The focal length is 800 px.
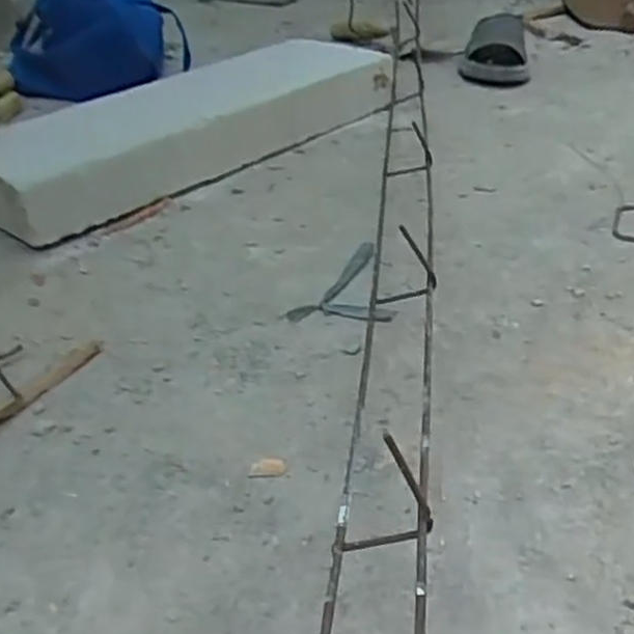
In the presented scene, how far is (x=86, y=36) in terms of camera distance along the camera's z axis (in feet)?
4.369

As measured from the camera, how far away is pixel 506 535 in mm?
535

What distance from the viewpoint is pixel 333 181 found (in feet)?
3.381

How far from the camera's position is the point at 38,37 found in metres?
1.364

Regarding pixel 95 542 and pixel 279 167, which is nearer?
pixel 95 542

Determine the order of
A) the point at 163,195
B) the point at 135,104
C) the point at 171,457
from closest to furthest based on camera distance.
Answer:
the point at 171,457
the point at 163,195
the point at 135,104

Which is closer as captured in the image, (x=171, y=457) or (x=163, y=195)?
(x=171, y=457)

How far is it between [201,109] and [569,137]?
0.513 meters

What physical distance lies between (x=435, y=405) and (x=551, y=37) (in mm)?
1113

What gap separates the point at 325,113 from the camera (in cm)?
114.4

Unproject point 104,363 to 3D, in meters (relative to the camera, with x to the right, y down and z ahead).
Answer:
(-0.190, 0.042, 0.719)

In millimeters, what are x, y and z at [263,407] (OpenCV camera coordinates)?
(-44, 75, 661)

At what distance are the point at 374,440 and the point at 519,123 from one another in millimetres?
703

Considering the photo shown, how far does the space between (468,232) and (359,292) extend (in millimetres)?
173

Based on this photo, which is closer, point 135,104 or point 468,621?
point 468,621

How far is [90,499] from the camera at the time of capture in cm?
58.7

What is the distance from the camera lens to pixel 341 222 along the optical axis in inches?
36.78

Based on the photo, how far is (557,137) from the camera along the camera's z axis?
3.618 feet

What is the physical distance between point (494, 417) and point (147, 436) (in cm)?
27.7

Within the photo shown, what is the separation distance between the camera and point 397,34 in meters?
1.535

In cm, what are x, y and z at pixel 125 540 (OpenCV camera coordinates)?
(-13.3, 15.5, 55.3)

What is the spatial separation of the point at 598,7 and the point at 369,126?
0.756 meters

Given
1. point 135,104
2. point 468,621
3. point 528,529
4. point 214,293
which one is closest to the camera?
point 468,621
